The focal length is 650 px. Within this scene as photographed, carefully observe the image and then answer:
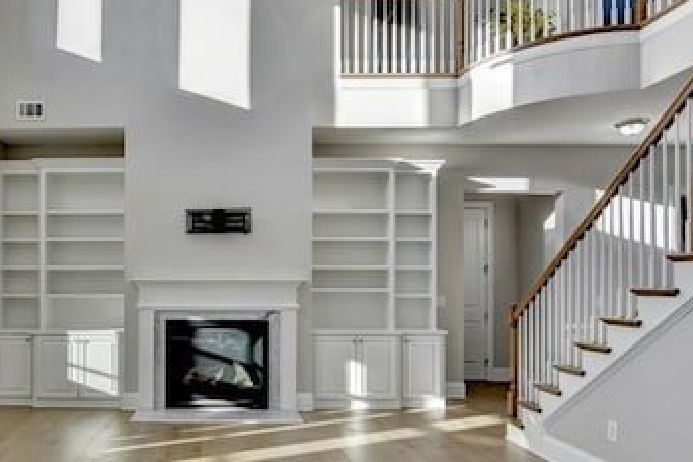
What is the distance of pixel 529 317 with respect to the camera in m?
5.62

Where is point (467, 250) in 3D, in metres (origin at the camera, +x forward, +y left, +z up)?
(9.21, -1.57, -0.28)

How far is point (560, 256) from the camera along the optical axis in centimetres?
516

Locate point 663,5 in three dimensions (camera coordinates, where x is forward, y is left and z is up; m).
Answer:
(5.80, -2.44, 1.76)

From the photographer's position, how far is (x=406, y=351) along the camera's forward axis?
688cm

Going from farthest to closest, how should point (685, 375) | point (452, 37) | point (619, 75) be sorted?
point (452, 37), point (619, 75), point (685, 375)

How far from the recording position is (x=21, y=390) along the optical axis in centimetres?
611

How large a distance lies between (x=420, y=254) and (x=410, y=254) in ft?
0.35

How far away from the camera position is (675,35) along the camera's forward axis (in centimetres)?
557

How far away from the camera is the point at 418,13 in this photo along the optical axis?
7.27m

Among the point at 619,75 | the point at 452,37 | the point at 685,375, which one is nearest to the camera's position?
the point at 685,375

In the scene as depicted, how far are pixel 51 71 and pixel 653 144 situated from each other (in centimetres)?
526

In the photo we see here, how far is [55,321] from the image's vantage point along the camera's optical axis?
21.5 ft

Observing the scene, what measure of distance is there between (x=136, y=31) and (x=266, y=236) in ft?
8.01

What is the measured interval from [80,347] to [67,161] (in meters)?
1.94

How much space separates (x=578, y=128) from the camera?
7250mm

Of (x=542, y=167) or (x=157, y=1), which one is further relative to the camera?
(x=542, y=167)

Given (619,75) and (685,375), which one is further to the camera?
(619,75)

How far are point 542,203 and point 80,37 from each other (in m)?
5.95

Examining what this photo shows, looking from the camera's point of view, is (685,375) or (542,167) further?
(542,167)

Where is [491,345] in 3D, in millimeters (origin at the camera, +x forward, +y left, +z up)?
(9099, -1885, -1559)

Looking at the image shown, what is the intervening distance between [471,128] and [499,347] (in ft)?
11.2

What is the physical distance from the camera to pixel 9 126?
6.14 meters
